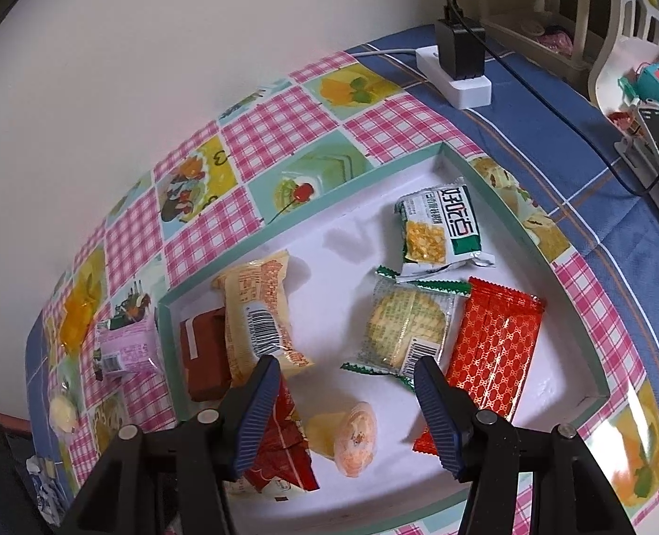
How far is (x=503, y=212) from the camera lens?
0.177m

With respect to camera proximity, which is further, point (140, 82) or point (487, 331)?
point (140, 82)

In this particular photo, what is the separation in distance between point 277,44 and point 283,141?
0.602 ft

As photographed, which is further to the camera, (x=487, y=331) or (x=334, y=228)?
(x=334, y=228)

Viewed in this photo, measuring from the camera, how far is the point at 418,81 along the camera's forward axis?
29.5 cm

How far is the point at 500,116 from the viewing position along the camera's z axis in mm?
239

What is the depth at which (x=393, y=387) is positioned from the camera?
0.177 metres

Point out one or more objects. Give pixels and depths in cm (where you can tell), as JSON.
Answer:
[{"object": "small orange-and-yellow jelly cup", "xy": [351, 433]}, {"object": "round cracker pack", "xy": [405, 329], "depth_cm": 16.9}, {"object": "brown bar", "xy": [203, 357], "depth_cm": 20.2}, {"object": "green-and-white snack pack", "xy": [440, 236], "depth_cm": 17.8}, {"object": "red patterned wafer pack", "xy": [494, 353], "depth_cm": 15.6}, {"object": "yellow cake pack", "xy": [257, 315], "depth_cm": 18.2}]

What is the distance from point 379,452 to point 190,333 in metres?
0.172

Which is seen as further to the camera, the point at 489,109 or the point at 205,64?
the point at 205,64

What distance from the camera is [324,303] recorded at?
0.216 meters

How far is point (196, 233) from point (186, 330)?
124 mm

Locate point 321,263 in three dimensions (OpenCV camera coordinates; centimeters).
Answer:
(-0.6, -0.3, 23.0)

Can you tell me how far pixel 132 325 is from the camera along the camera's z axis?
0.237 m

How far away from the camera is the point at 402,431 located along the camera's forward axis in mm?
164

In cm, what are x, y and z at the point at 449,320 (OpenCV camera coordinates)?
(7.3, 3.2, 16.5)

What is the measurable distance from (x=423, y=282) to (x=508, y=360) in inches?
3.10

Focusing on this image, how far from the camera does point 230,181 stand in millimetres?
309
